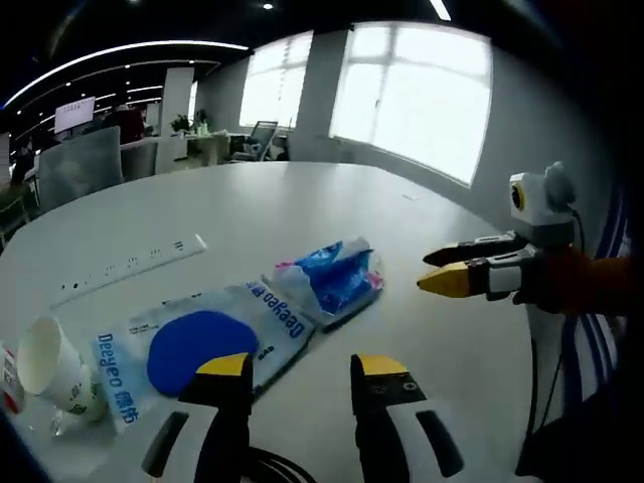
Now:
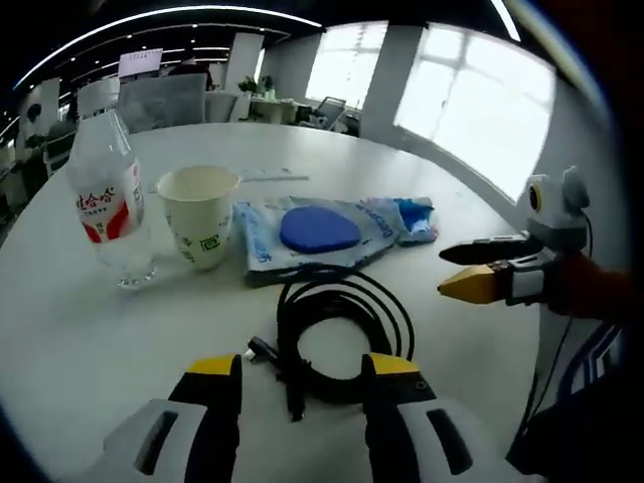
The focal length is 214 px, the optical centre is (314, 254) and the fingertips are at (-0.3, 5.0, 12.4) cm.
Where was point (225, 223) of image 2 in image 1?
[78, 391]
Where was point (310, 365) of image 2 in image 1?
out of view
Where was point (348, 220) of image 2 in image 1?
[238, 322]
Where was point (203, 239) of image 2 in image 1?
[71, 409]
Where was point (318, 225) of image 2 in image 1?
[195, 344]
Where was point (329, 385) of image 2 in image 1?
out of view
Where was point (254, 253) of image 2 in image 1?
[118, 413]
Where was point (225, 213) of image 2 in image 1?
[77, 381]
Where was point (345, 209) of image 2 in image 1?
[236, 301]
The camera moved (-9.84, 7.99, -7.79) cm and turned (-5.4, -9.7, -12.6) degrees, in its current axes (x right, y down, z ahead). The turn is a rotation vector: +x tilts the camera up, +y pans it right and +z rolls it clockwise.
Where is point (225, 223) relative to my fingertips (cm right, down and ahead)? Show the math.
Match in image 1: (78, 391)
Lens distortion: too large to triangulate
Estimated depth ≈ 17.5 cm
Right of the camera ≈ -7.8 cm
Down from the camera ≈ -2.7 cm
Offset = (right, down, depth) - fingertips = (-7.8, -2.7, 17.5) - (-0.3, 5.0, 12.4) = (-7.5, -7.7, 5.1) cm
Between the fingers? no
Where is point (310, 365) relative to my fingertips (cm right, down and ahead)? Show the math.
Match in image 1: out of view, so can't triangulate
Estimated depth ≈ 14.3 cm
Right of the camera ≈ -0.3 cm
Down from the camera ≈ 8.2 cm
Offset = (right, down, depth) - fingertips = (-0.3, 8.2, 14.3) - (-0.3, 5.0, 12.4) = (0.0, 3.2, 1.9) cm
Between the fingers? no
